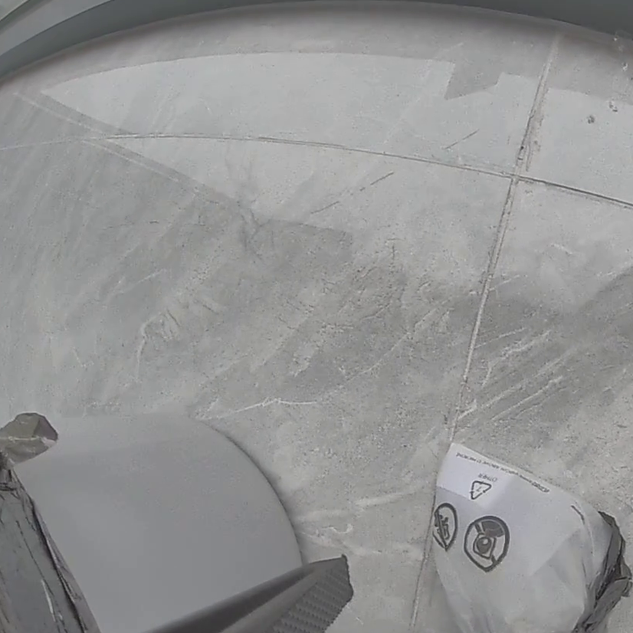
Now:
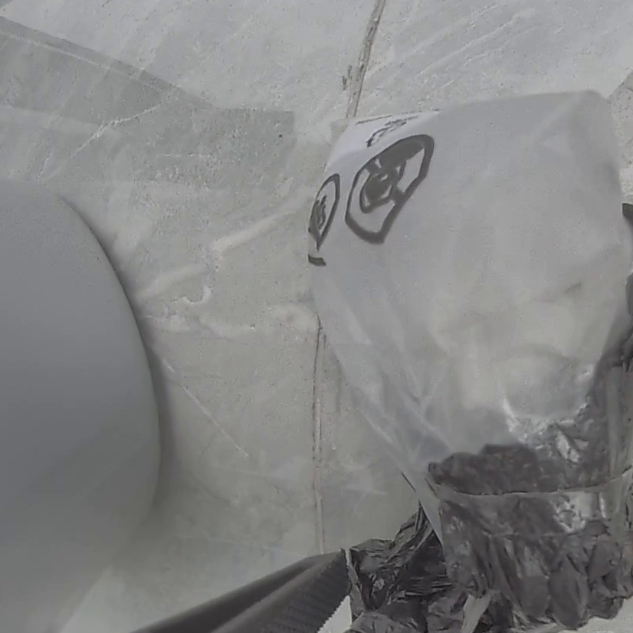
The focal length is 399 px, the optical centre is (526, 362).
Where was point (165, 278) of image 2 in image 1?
[318, 513]
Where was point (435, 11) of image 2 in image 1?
[501, 378]
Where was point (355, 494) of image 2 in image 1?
out of view
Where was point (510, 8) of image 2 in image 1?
[547, 377]
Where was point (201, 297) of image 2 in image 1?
[345, 530]
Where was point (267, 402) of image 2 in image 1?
[383, 595]
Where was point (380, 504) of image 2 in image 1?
out of view
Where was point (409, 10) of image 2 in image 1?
[485, 376]
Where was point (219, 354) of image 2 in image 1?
[353, 563]
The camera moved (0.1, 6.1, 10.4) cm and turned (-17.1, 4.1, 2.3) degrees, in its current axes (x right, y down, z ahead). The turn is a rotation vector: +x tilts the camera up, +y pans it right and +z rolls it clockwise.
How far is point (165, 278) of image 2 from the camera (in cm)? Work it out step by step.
In image 1: (318, 513)
Lens distortion: too large to triangulate
Estimated depth ≈ 11.7 cm
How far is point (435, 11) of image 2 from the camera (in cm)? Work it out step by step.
In image 1: (501, 378)
Lens distortion: too large to triangulate
Estimated depth ≈ 10.2 cm
